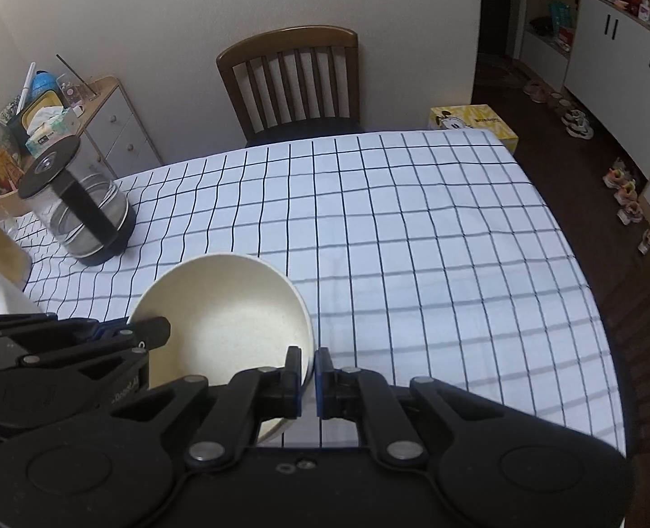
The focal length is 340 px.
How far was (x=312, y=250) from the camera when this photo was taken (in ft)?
1.389

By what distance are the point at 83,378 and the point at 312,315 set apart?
0.954 feet

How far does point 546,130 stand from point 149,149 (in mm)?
2215

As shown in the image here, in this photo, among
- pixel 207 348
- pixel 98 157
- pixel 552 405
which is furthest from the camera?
pixel 98 157

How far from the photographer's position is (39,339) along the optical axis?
11.8 cm

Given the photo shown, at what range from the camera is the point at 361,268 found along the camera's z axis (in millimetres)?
401

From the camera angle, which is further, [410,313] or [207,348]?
[410,313]

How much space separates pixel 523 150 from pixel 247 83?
1.500 m

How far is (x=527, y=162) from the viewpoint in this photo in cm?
152.2

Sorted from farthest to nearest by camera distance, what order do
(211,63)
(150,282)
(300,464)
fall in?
(211,63) → (150,282) → (300,464)

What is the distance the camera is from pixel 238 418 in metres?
0.067

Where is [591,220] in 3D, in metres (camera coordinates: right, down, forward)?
(1.339, -0.228, 1.279)

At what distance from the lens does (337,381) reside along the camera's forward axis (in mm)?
103

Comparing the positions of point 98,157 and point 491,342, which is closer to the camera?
point 491,342

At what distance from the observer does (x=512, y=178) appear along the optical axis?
460 millimetres

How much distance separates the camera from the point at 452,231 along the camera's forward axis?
0.416 meters

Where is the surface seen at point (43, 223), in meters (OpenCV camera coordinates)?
(-0.421, -0.066, 0.372)

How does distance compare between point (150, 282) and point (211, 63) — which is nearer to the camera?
point (150, 282)

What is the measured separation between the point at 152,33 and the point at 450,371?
3.973ft

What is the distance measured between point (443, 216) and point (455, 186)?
0.217 feet

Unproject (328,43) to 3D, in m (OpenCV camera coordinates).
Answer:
(0.020, -0.694, 0.895)

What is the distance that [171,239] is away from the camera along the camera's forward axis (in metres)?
0.462

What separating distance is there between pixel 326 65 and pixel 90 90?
2.737 ft
